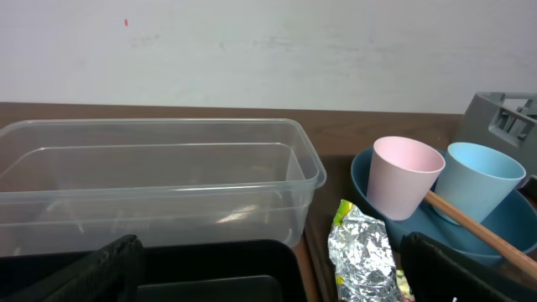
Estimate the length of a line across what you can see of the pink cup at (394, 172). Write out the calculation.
Real span ≈ 6.6 cm
Endpoints: (372, 158), (426, 193)
Span in pixels = √((426 - 372)² + (193 - 158)²) = 64 px
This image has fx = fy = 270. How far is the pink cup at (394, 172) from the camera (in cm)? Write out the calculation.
Depth = focal length · real span / span in pixels = 270 · 6.6 / 64 = 27.8 cm
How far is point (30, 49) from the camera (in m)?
0.512
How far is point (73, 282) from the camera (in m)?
0.063
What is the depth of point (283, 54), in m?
0.559
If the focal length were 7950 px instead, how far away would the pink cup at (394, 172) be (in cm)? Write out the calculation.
Depth = focal length · real span / span in pixels = 7950 · 6.6 / 64 = 819.8 cm
